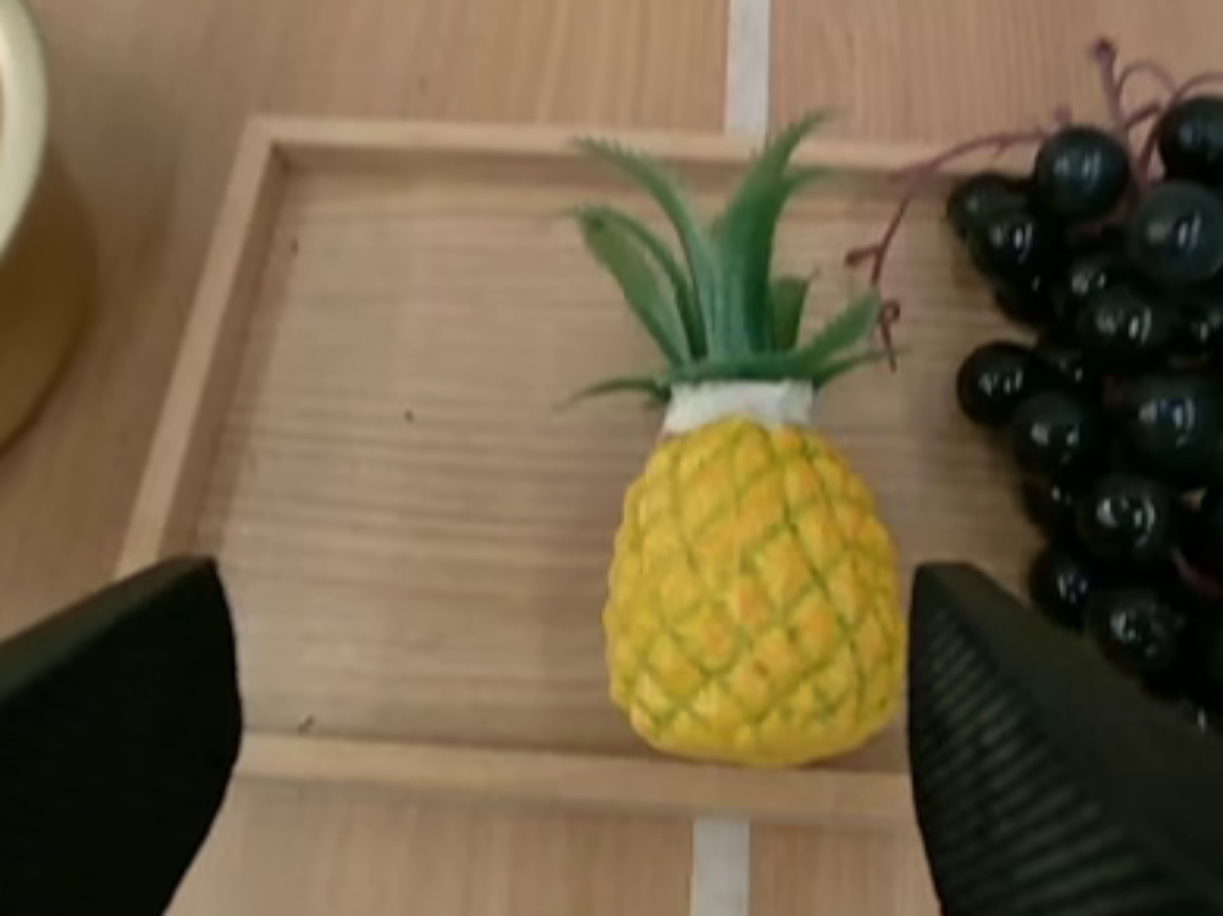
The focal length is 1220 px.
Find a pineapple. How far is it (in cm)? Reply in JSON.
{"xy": [751, 619], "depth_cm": 21.2}
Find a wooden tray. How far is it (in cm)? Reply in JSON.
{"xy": [402, 506], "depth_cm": 28.2}
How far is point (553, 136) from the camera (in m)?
0.311
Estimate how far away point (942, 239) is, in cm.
31.3
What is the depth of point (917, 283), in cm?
30.7
